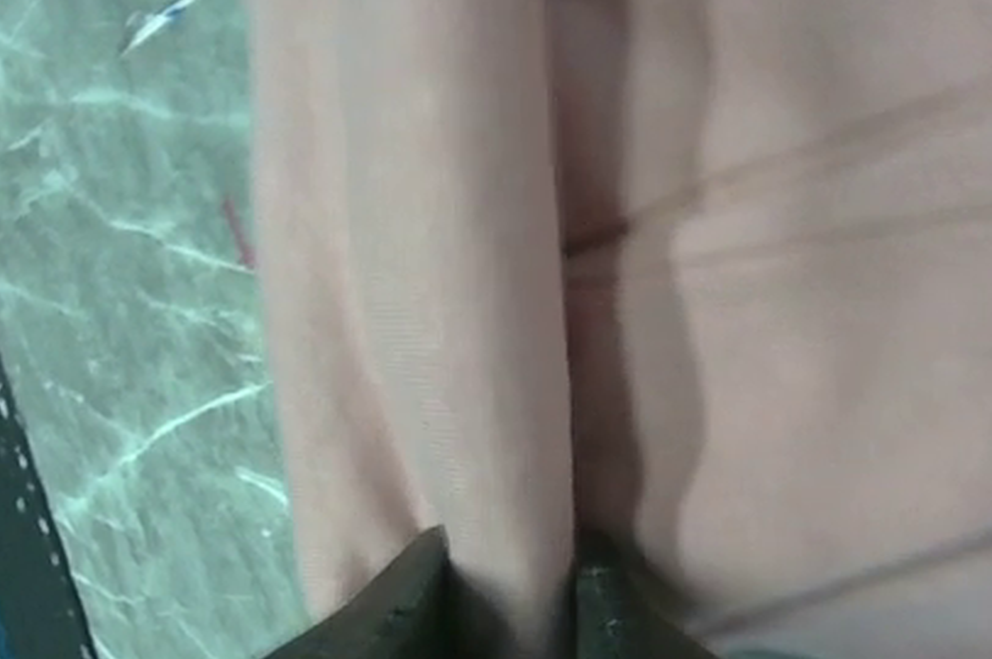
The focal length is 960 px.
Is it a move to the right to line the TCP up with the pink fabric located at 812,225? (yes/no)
yes
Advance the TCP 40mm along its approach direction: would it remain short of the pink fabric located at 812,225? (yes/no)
no
